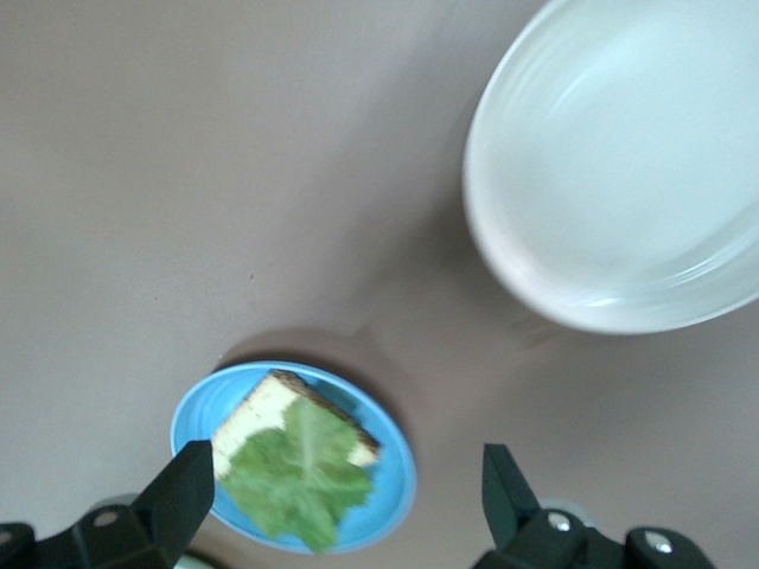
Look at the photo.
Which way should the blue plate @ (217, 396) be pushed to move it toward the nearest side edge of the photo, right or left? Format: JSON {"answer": "left"}
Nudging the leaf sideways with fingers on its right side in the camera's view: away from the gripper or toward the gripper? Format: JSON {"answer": "away from the gripper"}
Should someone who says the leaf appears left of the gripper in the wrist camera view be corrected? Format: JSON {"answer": "no"}
